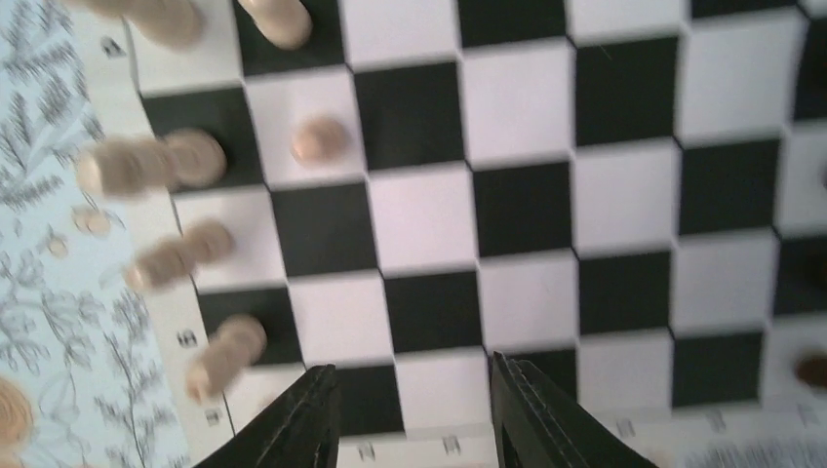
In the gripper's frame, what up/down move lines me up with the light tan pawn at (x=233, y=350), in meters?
down 0.028
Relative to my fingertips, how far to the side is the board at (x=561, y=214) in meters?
right 0.050
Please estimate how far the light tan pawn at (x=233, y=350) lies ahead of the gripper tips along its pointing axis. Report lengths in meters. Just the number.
0.043
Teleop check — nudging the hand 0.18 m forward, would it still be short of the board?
no
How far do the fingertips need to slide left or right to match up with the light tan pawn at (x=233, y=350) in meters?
left 0.068
